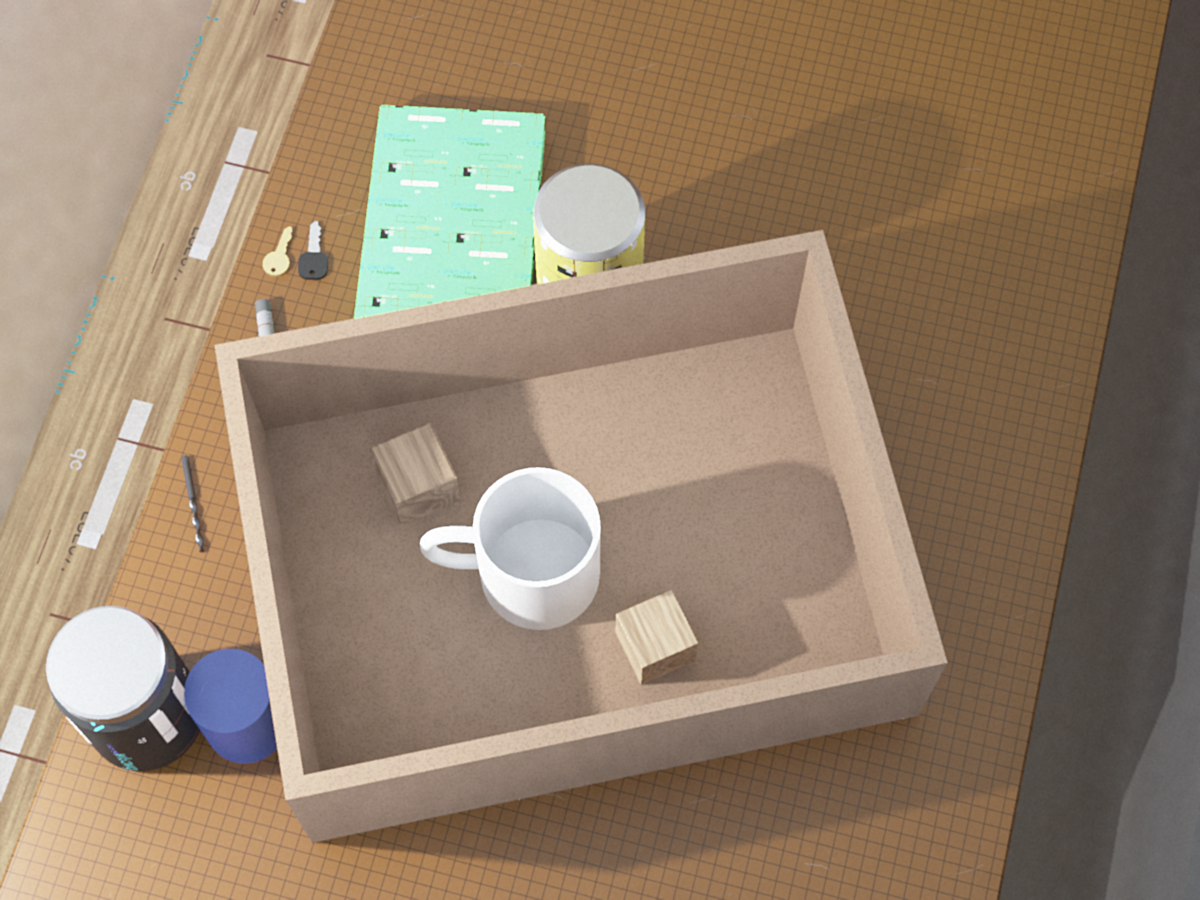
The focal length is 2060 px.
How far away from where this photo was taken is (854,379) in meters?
1.305

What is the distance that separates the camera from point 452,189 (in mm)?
1471

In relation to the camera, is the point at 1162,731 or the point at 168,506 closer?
the point at 1162,731

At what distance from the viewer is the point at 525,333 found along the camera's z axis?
4.480 feet

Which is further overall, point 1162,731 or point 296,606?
point 296,606

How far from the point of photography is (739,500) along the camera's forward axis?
1.399 m

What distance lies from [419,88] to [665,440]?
0.336 metres

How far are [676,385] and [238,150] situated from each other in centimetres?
95.9

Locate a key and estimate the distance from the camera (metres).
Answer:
(279, 257), 1.469 metres

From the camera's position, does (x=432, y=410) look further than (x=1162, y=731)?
Yes

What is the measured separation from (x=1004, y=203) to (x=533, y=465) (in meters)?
0.396

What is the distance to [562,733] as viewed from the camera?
1.217m

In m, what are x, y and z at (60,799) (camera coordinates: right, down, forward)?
(-0.346, 0.224, 1.323)

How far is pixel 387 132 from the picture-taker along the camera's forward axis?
1.489 meters

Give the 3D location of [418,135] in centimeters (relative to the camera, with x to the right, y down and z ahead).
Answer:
(-13.1, -22.7, 148.8)

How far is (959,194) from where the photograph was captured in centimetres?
149.3

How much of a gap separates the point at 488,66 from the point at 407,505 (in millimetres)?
368

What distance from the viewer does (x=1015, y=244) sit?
1478mm
